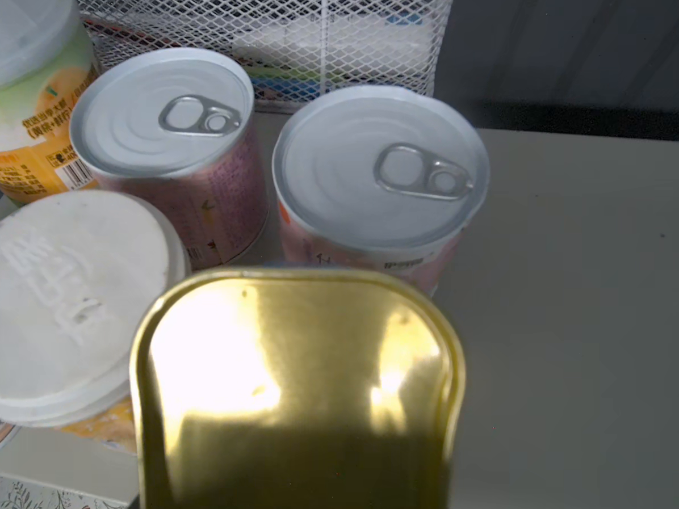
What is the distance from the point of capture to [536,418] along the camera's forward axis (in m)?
0.157

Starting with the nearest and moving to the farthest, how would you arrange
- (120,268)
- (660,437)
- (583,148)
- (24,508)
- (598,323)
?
1. (120,268)
2. (660,437)
3. (598,323)
4. (583,148)
5. (24,508)

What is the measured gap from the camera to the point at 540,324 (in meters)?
0.177

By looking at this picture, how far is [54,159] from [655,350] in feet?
0.874

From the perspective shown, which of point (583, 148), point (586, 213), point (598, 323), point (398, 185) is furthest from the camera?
point (583, 148)

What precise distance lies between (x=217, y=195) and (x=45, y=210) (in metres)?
0.060

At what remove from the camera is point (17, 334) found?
0.280 ft

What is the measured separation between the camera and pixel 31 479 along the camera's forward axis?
132 mm

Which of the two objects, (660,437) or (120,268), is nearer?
(120,268)

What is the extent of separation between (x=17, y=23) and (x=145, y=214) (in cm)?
9.9

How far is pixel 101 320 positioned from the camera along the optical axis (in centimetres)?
8.9

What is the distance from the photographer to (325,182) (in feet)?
0.442

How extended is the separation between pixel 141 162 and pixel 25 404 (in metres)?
0.087

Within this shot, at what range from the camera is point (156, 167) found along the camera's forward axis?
0.135m

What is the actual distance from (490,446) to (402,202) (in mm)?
93

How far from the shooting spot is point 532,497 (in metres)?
0.142

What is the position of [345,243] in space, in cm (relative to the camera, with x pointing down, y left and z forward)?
(-0.3, -0.1, 12.3)

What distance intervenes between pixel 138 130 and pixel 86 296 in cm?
7.8

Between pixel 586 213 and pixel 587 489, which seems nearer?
pixel 587 489

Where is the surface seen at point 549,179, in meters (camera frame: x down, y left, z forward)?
(-0.037, -0.109, 0.222)

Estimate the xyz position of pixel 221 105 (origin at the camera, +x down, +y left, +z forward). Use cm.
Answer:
(-5.6, 4.9, 15.2)

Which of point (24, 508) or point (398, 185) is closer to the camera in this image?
point (398, 185)

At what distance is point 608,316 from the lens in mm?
181
